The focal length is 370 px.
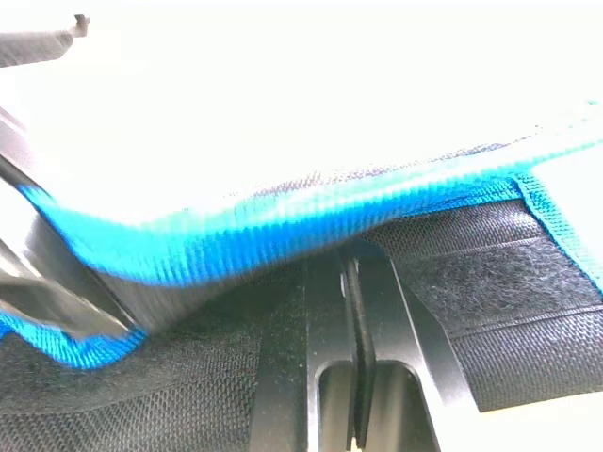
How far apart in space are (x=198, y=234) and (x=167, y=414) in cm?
4.6

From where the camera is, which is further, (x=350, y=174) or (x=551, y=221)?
(x=551, y=221)

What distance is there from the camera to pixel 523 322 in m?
0.09

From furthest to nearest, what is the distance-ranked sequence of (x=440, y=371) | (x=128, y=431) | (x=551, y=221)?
(x=551, y=221), (x=128, y=431), (x=440, y=371)

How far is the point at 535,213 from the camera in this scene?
0.334 ft

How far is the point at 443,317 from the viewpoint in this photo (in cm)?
8.4

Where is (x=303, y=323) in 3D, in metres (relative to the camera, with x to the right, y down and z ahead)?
(0.000, 0.017, 0.062)

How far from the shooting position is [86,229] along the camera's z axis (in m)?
0.06

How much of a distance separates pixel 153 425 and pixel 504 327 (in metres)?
0.08

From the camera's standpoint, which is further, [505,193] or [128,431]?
[505,193]

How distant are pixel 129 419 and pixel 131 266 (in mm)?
39

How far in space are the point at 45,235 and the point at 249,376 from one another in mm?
47

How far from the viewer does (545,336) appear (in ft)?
0.28

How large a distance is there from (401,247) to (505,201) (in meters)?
0.03

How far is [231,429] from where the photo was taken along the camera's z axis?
2.90 inches

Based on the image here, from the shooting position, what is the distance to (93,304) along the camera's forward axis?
0.214 ft

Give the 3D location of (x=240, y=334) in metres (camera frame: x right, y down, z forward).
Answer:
(-0.014, 0.026, 0.085)

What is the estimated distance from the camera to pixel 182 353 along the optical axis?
0.09 metres

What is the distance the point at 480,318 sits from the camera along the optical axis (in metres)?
0.09

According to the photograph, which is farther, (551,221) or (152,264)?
(551,221)

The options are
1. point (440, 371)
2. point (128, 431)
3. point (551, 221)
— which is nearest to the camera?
point (440, 371)

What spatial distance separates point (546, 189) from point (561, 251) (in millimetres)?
19

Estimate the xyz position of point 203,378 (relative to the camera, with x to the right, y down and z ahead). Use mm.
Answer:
(-22, 35, 82)
